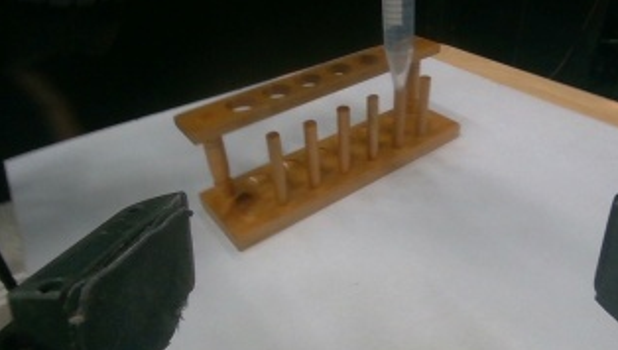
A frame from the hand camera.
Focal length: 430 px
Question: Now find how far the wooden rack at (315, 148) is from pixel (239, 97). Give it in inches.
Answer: They're about 2.7 in apart.

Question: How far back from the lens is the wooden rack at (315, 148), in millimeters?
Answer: 319 mm.

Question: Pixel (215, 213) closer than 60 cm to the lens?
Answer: yes

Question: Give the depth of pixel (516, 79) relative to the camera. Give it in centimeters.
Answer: I'd say 54.9 cm.

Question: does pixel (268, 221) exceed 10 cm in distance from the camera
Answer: yes

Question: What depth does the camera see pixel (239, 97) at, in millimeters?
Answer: Pixel (239, 97) sits about 323 mm away.

